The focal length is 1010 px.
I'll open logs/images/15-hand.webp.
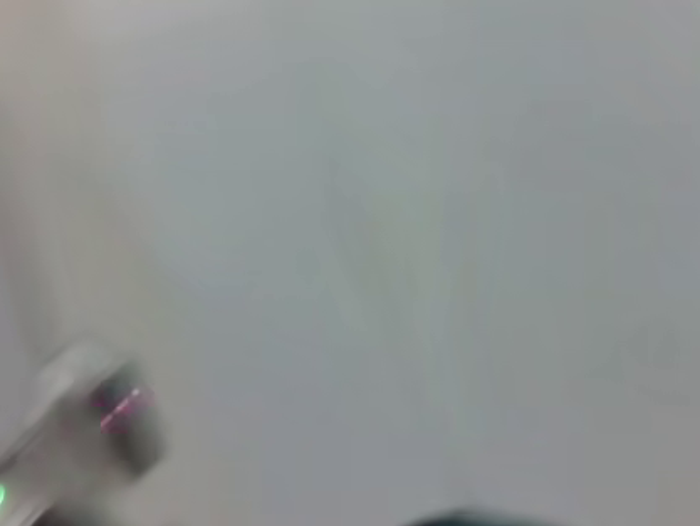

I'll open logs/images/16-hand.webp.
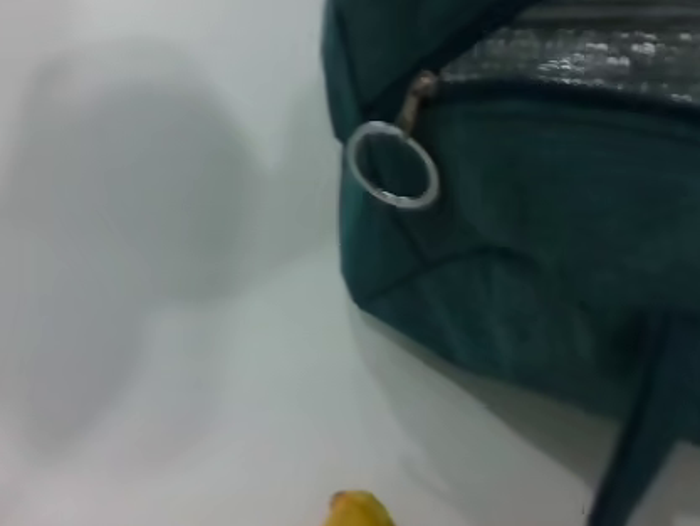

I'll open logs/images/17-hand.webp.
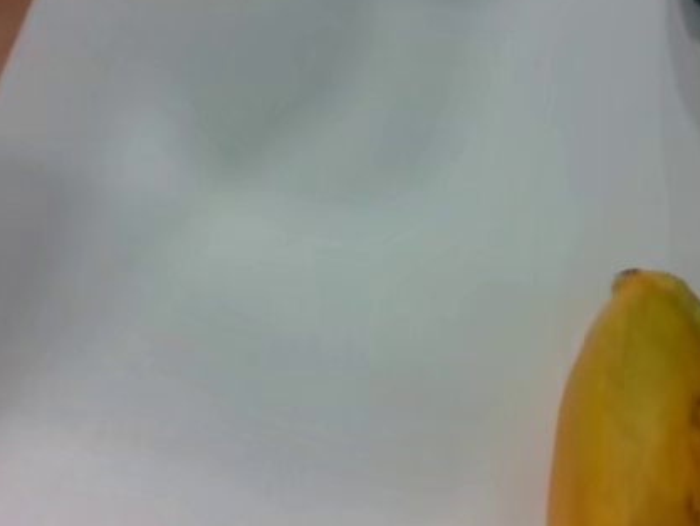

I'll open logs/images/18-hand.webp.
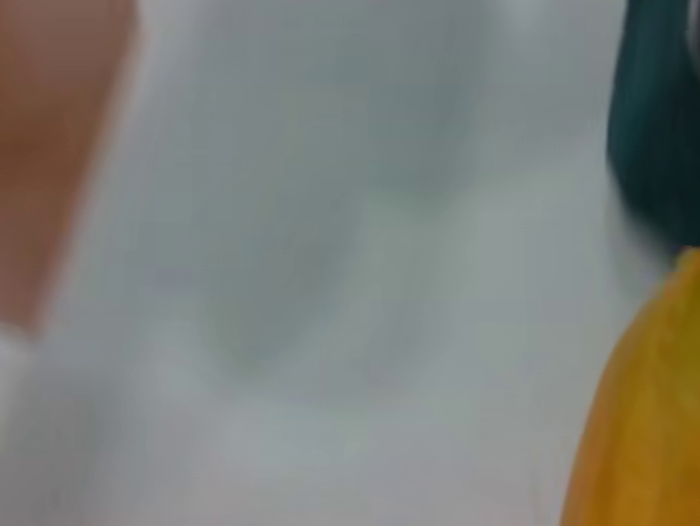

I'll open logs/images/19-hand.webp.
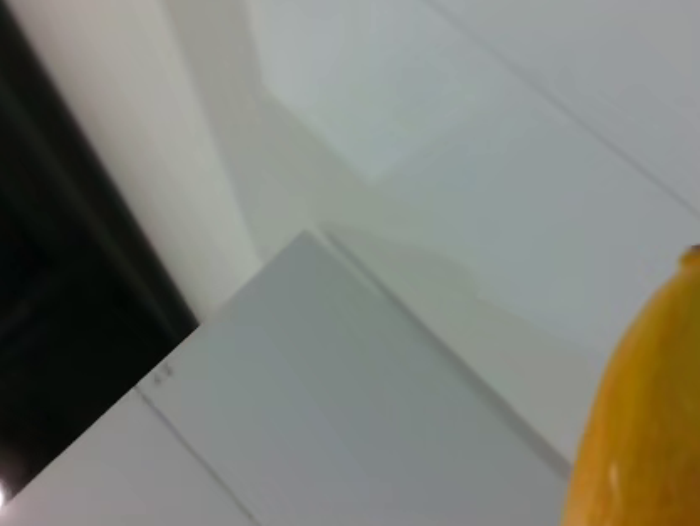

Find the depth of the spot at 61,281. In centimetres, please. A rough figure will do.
It's roughly 460 cm from the lens.
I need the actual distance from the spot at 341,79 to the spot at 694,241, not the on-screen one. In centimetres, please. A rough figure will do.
40 cm or so.
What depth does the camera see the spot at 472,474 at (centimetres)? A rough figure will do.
Approximately 138 cm.
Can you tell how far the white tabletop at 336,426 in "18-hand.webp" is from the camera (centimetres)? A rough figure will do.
Roughly 29 cm from the viewpoint.
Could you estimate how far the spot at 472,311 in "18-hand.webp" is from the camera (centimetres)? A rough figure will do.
About 30 cm from the camera.
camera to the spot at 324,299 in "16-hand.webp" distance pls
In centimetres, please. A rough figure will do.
It's 40 cm away.
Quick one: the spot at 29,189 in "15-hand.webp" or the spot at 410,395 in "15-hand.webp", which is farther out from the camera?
The spot at 29,189 in "15-hand.webp" lies farther out.
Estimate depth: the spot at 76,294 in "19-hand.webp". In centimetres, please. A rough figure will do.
I'd estimate 463 cm.
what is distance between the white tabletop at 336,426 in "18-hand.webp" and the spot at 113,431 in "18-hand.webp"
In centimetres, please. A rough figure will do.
Best guess: 6 cm.
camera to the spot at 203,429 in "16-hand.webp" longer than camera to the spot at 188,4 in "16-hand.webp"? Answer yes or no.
No
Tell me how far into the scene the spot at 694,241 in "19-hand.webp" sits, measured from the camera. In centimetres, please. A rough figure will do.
It's 66 cm away.
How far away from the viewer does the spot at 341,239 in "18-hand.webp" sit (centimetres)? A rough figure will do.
The depth is 31 cm.
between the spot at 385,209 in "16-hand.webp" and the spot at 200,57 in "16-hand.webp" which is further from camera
I think the spot at 200,57 in "16-hand.webp".
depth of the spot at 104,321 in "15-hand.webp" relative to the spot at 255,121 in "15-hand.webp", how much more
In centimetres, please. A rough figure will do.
Estimated 33 cm.
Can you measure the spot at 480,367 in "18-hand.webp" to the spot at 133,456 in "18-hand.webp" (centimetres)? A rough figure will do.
They're about 10 cm apart.
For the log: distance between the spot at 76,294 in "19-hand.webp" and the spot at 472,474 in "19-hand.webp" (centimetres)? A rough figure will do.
Around 354 cm.
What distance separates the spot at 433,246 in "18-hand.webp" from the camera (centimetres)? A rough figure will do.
Its depth is about 31 cm.
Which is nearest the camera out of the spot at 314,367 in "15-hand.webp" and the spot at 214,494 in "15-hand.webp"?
The nearer one is the spot at 314,367 in "15-hand.webp".
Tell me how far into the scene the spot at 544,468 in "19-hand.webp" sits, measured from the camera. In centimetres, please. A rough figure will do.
136 cm.
